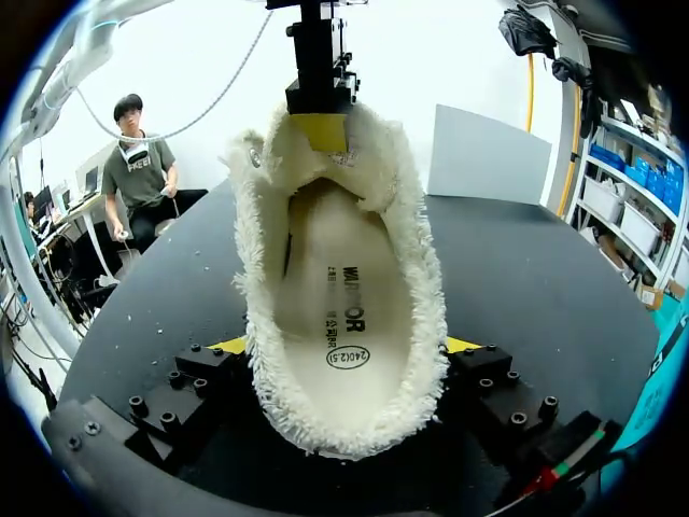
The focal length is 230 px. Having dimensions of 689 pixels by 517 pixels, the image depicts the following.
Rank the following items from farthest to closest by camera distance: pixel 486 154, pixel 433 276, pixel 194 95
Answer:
pixel 194 95 → pixel 486 154 → pixel 433 276

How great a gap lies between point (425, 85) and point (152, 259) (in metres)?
1.56

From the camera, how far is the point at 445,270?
170mm

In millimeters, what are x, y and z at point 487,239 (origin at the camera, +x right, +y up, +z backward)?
(153, 18, -214)

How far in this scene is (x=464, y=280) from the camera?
0.522ft

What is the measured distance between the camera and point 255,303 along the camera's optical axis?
0.07 m

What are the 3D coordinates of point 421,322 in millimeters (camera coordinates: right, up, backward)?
(26, -23, -73)

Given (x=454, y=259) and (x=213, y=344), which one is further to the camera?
(x=454, y=259)

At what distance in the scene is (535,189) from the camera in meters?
0.32

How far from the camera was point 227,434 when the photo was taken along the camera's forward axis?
6.6 cm

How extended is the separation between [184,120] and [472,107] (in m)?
1.99

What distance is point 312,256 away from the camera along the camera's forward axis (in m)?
0.12

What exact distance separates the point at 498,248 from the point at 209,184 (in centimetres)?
174.3

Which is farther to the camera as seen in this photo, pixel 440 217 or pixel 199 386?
pixel 440 217

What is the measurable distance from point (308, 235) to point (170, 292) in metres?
0.13

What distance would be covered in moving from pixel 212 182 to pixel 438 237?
1667 mm

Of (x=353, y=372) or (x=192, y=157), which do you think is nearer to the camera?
(x=353, y=372)

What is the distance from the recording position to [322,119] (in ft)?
0.28

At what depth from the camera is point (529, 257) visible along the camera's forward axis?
186 mm

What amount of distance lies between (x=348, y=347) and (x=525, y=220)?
34.3cm

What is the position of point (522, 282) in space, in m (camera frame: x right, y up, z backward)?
(0.154, -0.023, -0.154)

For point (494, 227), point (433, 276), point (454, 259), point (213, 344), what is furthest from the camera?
point (494, 227)

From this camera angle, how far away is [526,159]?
0.937ft
